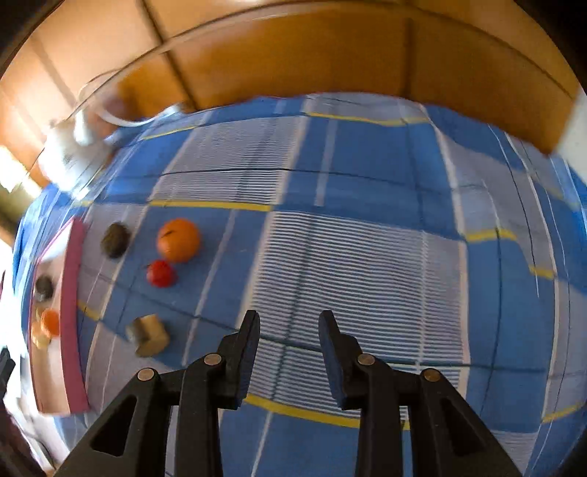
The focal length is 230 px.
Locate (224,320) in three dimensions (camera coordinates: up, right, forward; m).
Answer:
(-0.050, -0.050, 0.164)

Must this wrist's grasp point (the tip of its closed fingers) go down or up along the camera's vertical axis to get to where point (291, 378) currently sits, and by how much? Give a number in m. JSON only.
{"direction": "down", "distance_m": 0.046}

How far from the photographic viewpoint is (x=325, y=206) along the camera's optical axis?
0.190 m

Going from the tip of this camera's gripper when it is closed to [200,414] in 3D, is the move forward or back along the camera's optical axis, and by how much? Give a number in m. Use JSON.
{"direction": "back", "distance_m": 0.081}

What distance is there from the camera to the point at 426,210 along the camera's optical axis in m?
0.172

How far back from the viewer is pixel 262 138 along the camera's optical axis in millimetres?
248

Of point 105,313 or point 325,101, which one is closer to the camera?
point 105,313

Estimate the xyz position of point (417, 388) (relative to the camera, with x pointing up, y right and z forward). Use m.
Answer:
(-0.048, 0.047, 0.063)

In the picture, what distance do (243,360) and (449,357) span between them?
5.60 inches

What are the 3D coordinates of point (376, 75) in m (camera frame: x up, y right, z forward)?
(0.273, 0.133, 0.240)

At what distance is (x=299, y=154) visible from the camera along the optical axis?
224 millimetres

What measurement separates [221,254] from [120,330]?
0.138m

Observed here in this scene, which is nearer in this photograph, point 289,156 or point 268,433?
point 268,433

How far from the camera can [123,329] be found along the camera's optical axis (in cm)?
17.4

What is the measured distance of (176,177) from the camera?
0.823 feet

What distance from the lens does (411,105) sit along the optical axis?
229 mm

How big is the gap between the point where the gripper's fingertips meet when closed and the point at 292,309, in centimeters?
3.0

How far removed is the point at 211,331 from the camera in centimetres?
16.2

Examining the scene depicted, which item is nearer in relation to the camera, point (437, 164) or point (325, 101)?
point (437, 164)

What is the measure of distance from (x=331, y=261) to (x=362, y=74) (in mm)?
301

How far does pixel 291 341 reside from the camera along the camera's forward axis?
0.149m

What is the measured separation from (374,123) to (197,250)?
25.0 centimetres

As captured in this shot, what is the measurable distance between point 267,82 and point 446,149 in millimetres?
290

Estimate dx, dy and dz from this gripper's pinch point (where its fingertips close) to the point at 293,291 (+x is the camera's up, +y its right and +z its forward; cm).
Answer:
(1.1, 0.2, 3.5)

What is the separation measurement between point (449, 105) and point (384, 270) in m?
0.328

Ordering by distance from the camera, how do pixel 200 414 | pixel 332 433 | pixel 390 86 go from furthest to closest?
pixel 390 86, pixel 332 433, pixel 200 414

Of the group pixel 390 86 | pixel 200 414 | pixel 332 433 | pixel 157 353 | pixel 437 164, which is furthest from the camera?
pixel 390 86
